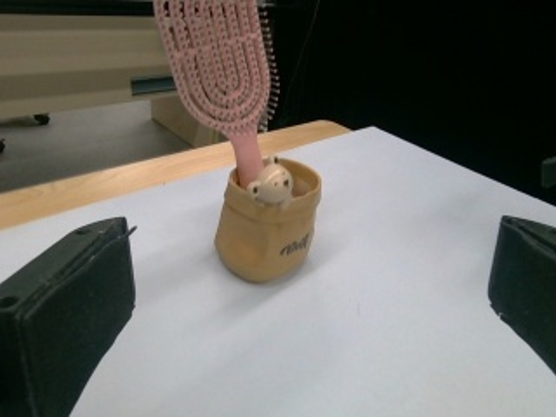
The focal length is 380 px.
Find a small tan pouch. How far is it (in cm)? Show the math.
Location: (264, 235)
Endpoints: (223, 210), (313, 230)
Size in pixels = √((313 - 223)² + (230 - 210)²) = 92 px
Physical size ≈ 7.4 cm
Depth = focal length · physical size / size in pixels = 380 · 7.4 / 92 = 30.6 cm
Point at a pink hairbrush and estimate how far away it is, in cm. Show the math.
Location: (216, 39)
Endpoints: (180, 100), (270, 72)
Size in pixels = √((270 - 180)² + (100 - 72)²) = 94 px
Physical size ≈ 6.7 cm
Depth = focal length · physical size / size in pixels = 380 · 6.7 / 94 = 27.1 cm
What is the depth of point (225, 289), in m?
0.301
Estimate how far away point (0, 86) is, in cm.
115.4
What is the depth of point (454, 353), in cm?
27.4
